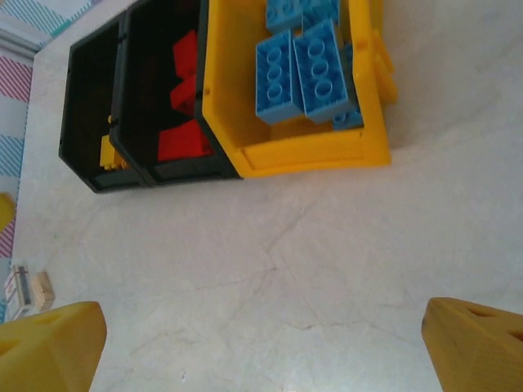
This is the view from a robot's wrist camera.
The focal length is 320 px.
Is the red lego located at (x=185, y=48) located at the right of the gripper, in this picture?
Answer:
No
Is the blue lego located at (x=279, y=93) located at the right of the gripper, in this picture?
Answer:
Yes
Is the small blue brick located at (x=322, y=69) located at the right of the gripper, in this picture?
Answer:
Yes
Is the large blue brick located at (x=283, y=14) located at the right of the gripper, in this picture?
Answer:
Yes
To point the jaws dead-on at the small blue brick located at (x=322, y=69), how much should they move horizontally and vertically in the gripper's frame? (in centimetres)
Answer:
The alignment correction needed for the small blue brick located at (x=322, y=69) in the gripper's own frame is 4.4 centimetres to the right and 5.3 centimetres up.
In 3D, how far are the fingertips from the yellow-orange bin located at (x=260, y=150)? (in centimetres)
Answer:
The yellow-orange bin located at (x=260, y=150) lies roughly 16.7 centimetres from the fingertips.
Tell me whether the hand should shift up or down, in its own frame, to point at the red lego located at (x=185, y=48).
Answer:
In the gripper's frame, pointing straight at the red lego located at (x=185, y=48) requires the gripper to move up.
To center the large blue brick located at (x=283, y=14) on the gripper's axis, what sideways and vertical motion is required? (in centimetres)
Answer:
In the gripper's own frame, pointing the fingers straight at the large blue brick located at (x=283, y=14) calls for a shift of 2.0 centimetres to the right and 9.2 centimetres up.
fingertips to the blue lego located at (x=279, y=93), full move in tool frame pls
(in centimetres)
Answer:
Measured from the fingertips in the tool frame, the blue lego located at (x=279, y=93) lies 1.4 centimetres to the right, 3.5 centimetres up and 18.6 centimetres forward.
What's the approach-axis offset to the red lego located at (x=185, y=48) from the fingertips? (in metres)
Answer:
The along-axis distance from the fingertips to the red lego located at (x=185, y=48) works out to 0.296 metres.
